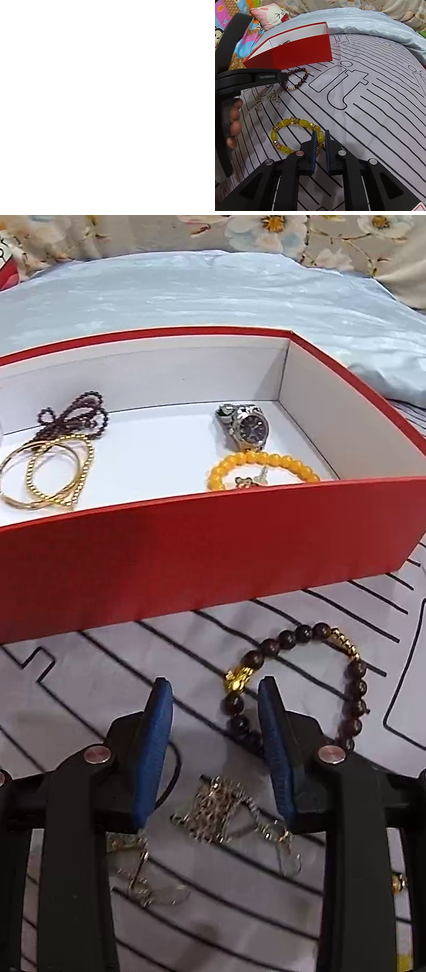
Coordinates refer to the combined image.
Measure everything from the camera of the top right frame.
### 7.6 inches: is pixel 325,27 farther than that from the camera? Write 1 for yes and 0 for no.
1

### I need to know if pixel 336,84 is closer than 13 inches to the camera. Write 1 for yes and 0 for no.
1

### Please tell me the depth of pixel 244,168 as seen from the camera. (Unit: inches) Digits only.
4.4

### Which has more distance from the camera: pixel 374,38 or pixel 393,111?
pixel 374,38

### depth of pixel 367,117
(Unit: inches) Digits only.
5.0

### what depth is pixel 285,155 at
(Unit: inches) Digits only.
4.7

